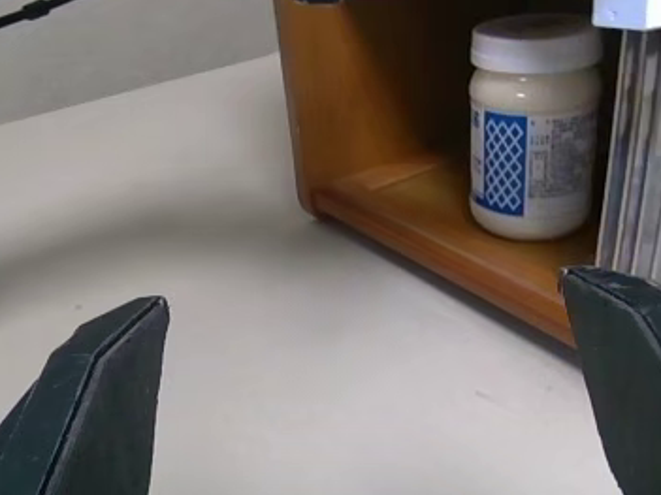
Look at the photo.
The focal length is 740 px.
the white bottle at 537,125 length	9.2 centimetres.
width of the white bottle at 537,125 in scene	4.8 centimetres.
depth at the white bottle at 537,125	28.4 centimetres.
